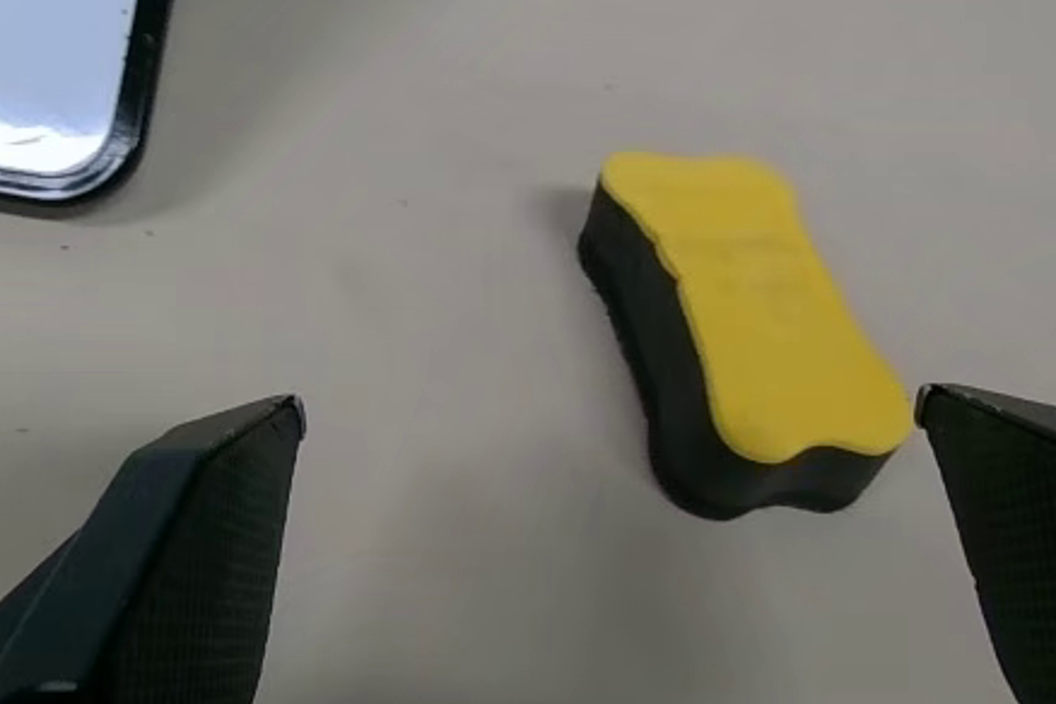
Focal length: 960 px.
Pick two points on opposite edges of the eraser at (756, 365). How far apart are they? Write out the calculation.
Physical size ≈ 6.6 cm
Edge pixels: (684, 157), (807, 509)
Size in pixels = sqrt((807 - 684)^2 + (509 - 157)^2) = 373 px
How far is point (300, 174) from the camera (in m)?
0.178
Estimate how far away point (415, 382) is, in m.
0.157
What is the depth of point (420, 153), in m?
0.191
